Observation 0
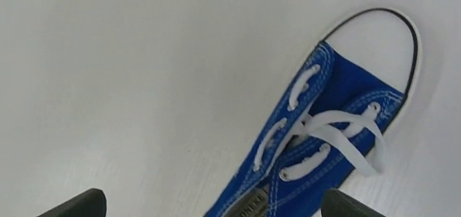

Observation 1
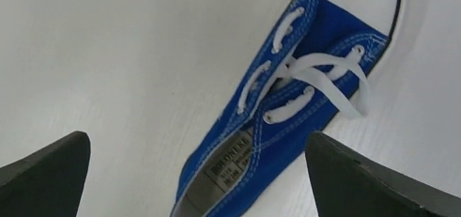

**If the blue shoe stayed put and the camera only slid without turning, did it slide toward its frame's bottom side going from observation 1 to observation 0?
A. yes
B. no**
B

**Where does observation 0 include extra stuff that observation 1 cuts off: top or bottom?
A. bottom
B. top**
B

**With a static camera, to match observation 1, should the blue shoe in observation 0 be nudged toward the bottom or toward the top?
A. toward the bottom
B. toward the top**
B

